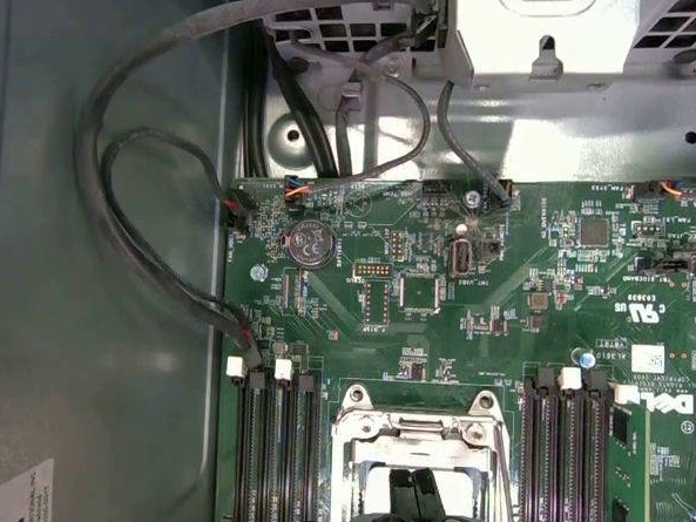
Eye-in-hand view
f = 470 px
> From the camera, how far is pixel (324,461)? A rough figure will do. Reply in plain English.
Looks like 20 cm.
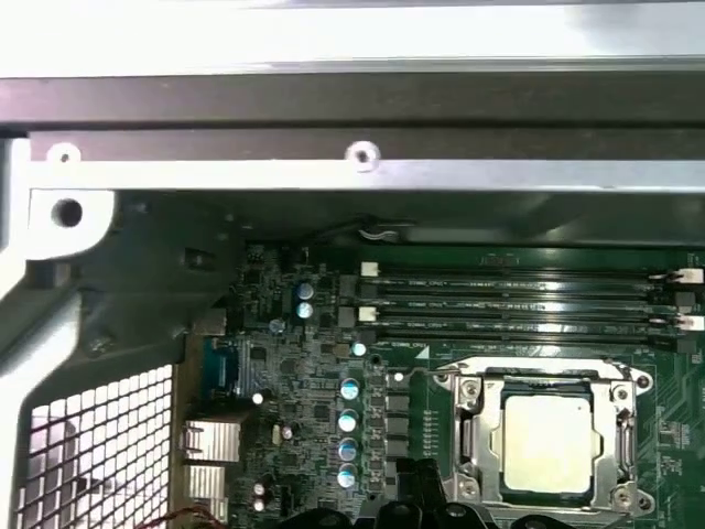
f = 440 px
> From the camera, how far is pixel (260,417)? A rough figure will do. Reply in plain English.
Looks like 21 cm.
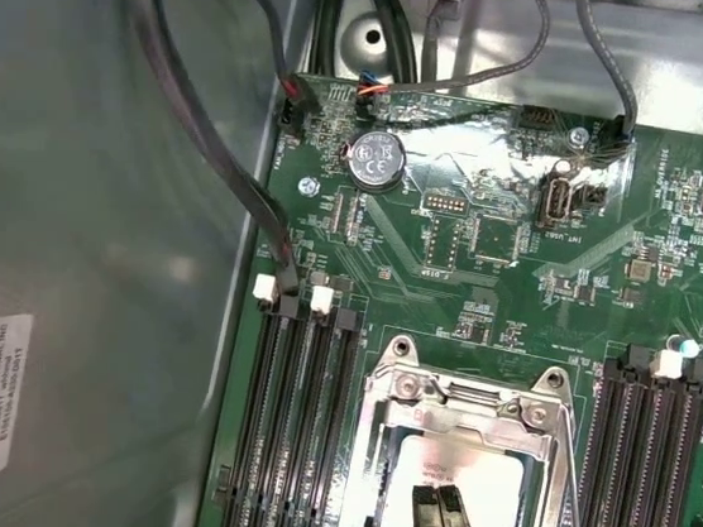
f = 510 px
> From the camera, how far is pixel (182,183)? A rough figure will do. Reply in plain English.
Looks like 14 cm.
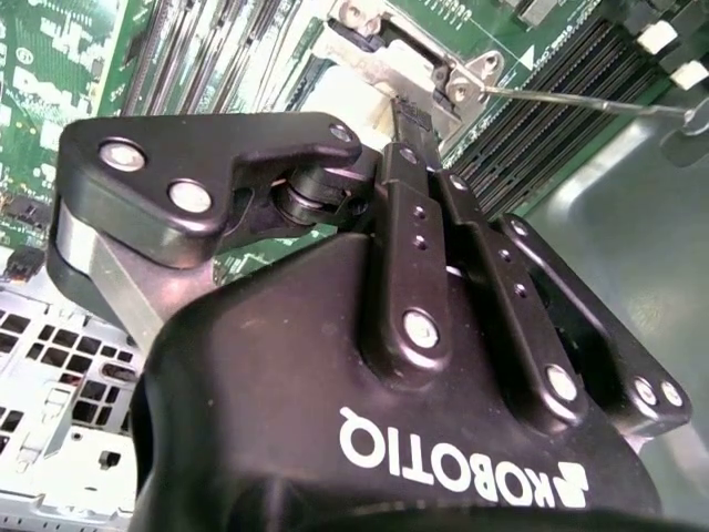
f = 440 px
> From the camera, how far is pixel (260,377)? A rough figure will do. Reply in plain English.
Looks like 5 cm.
